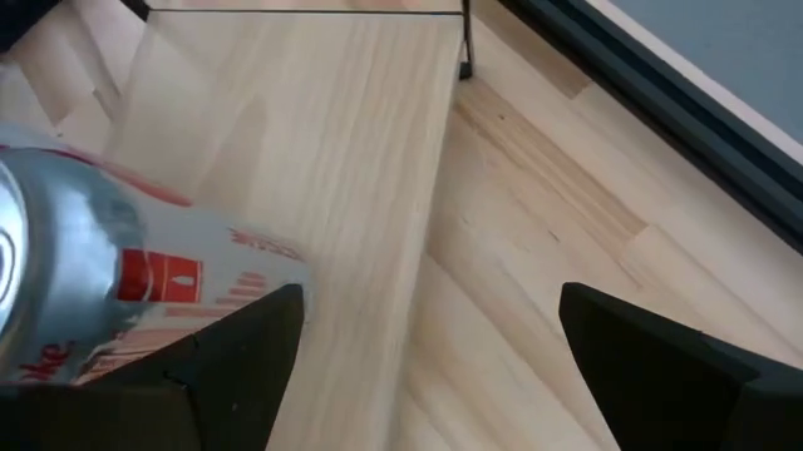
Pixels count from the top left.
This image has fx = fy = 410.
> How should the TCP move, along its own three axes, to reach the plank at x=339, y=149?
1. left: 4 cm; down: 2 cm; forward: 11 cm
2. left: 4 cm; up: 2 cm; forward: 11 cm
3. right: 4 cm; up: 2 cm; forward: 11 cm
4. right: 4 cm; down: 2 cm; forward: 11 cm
2
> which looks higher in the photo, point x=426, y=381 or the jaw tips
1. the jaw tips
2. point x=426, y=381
1
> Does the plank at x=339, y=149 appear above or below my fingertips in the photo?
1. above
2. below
1
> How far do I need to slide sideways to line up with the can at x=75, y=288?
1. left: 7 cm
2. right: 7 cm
1
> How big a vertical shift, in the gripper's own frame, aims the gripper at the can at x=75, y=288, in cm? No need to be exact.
up: 2 cm
